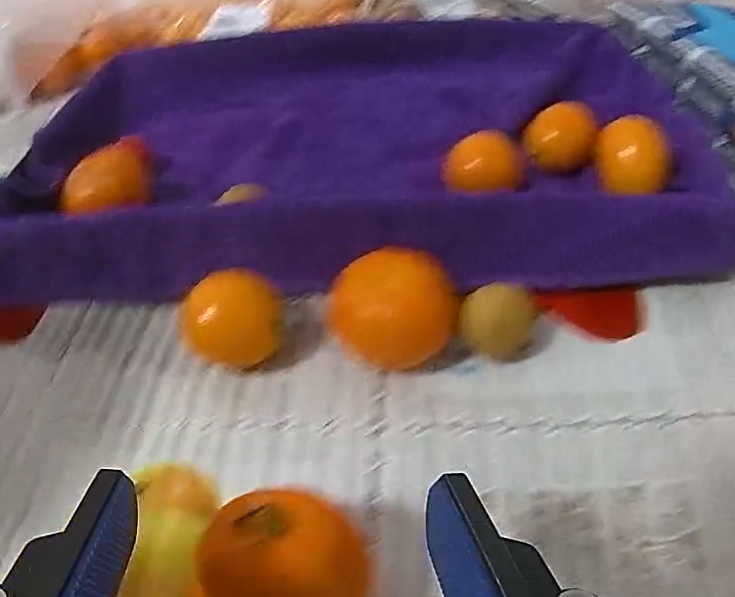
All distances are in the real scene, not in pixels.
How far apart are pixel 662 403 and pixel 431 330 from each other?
82mm

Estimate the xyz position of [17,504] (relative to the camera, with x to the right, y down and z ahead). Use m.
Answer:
(-0.112, 0.067, 0.165)

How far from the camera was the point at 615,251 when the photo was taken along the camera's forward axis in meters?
0.209

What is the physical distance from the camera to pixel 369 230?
0.689ft

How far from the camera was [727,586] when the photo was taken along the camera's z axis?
132mm

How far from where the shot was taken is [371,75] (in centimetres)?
36.3

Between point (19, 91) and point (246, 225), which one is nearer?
point (246, 225)

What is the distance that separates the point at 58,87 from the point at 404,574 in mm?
448

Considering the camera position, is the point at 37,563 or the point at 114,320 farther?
the point at 114,320

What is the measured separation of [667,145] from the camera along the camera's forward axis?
25.0 cm

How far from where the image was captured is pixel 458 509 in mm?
101

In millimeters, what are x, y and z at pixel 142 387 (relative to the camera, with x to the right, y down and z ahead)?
(-79, 31, 201)

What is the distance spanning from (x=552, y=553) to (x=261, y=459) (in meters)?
0.090

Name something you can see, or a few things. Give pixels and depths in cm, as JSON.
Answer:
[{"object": "table", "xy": [616, 448], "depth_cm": 17.1}, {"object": "loose orange", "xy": [283, 573], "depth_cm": 11.6}, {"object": "purple tray", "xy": [350, 251], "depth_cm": 21.3}]

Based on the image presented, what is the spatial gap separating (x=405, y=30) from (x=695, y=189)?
0.209m

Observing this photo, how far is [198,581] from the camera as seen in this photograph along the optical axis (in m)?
0.120

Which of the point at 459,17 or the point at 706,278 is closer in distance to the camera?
the point at 706,278

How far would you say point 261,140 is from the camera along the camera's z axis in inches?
12.33
